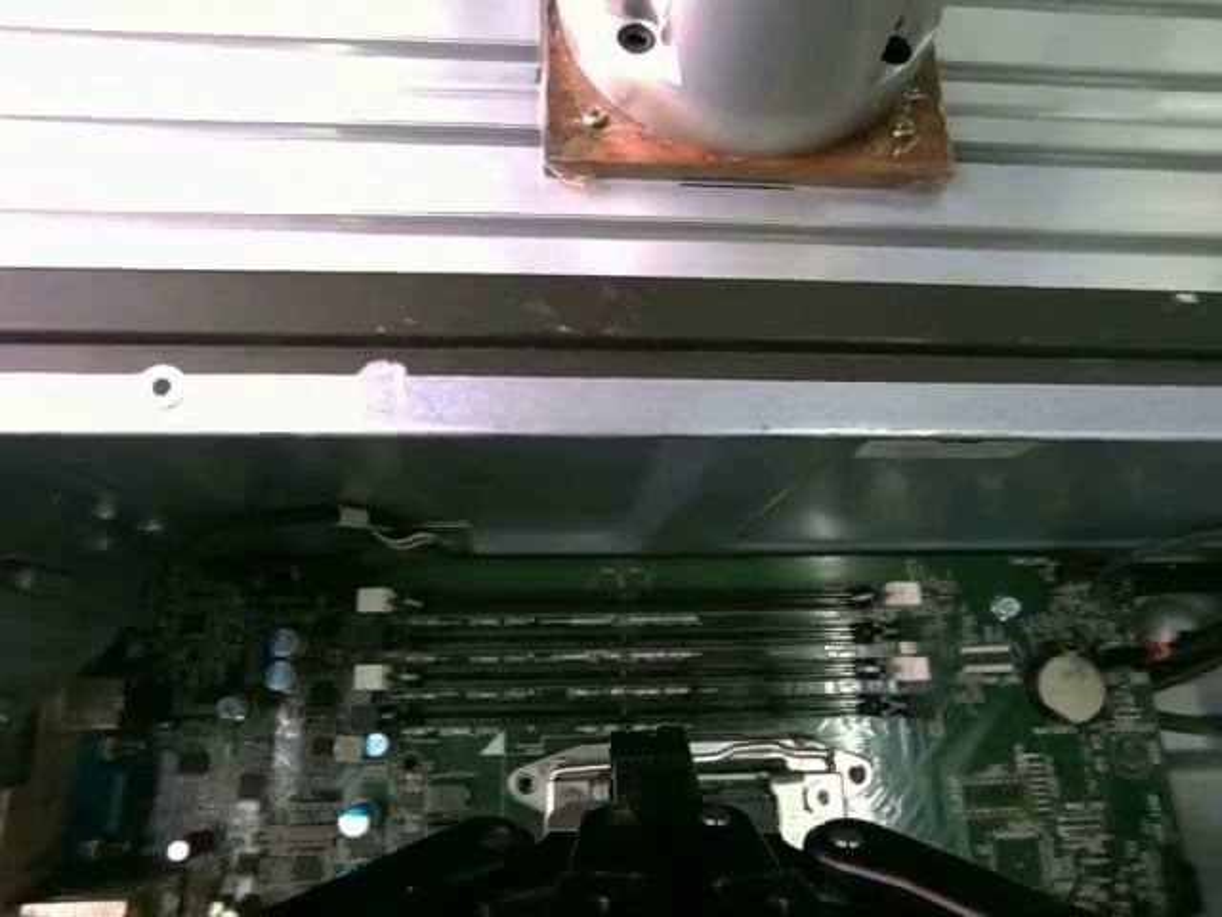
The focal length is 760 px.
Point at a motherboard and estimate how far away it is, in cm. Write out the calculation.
Pixel: (333, 711)
Edges: (107, 734), (1158, 734)
Apparent size = 1158 - 107 = 1051 px
Physical size ≈ 30.2 cm
Depth = focal length * physical size / apparent size = 760 * 30.2 / 1051 = 21.8 cm
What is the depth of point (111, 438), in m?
0.080
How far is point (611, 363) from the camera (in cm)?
8.4
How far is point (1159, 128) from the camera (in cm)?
30.8
